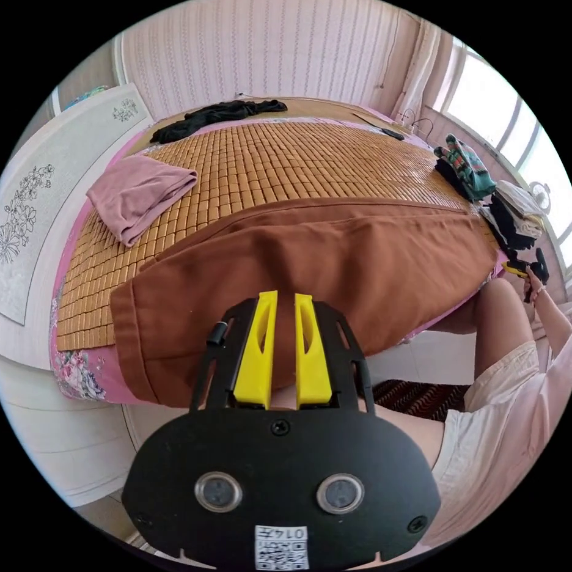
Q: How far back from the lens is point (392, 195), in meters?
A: 0.446 meters
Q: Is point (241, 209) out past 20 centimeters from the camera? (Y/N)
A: Y
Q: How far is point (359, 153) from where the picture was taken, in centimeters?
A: 55.8 centimeters
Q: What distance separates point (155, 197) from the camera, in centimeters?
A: 34.7 centimeters
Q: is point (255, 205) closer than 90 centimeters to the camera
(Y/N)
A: Y
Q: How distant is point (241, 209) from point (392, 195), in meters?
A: 0.465 meters
